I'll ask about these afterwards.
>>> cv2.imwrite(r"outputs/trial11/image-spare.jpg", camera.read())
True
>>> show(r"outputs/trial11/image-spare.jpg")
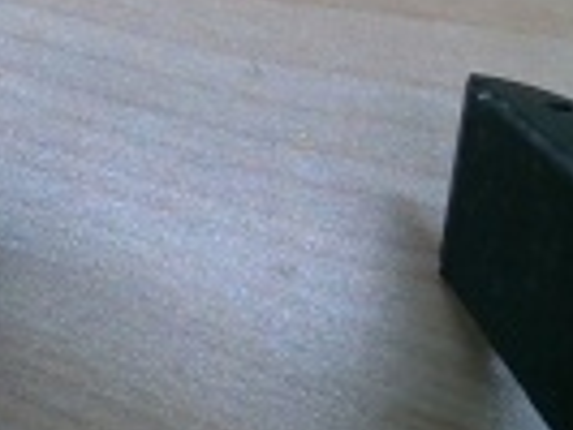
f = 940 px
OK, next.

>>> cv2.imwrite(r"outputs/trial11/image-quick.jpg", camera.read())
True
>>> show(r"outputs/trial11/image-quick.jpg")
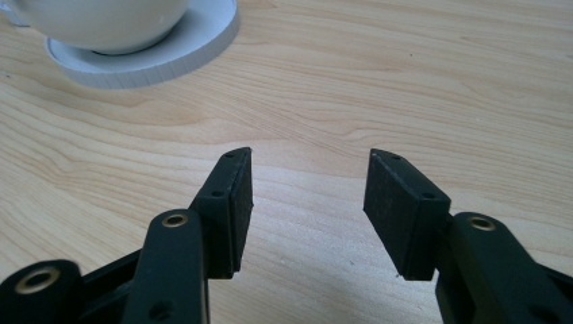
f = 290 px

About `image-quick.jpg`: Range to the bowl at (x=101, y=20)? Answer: I'd say 18.6 centimeters.
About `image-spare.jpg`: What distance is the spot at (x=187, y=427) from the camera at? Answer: Roughly 10.2 centimeters from the viewpoint.
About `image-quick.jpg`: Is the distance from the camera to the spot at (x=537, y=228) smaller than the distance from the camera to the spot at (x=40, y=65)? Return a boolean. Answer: true
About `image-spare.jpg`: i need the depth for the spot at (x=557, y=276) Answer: Roughly 8.2 centimeters from the viewpoint.
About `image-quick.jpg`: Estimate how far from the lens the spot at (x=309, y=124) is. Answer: Roughly 19.4 centimeters from the viewpoint.
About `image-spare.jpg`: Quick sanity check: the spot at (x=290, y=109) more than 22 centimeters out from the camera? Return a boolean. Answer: false
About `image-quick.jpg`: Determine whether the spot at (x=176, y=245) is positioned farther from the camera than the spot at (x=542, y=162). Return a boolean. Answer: false
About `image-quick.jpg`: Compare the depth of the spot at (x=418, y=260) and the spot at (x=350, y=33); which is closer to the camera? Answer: The spot at (x=418, y=260) is nearer.
